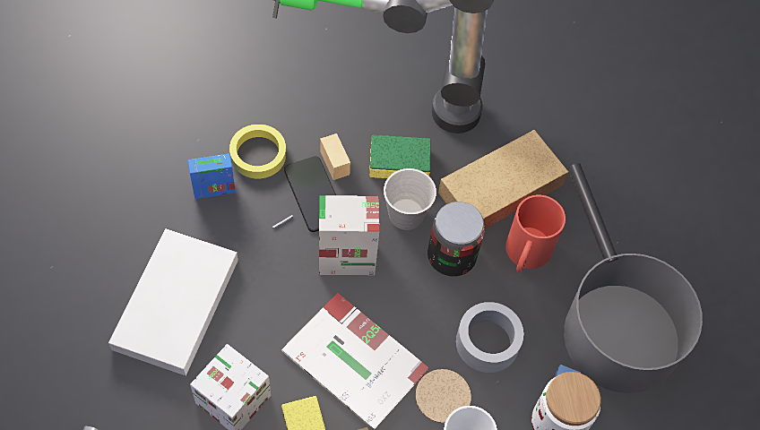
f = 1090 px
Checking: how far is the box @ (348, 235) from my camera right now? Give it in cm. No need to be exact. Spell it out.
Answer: one hundred seventy-two centimetres
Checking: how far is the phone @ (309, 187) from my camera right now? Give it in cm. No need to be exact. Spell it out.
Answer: one hundred ninety-two centimetres
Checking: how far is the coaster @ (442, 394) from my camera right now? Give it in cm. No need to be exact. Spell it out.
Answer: one hundred seventy-six centimetres
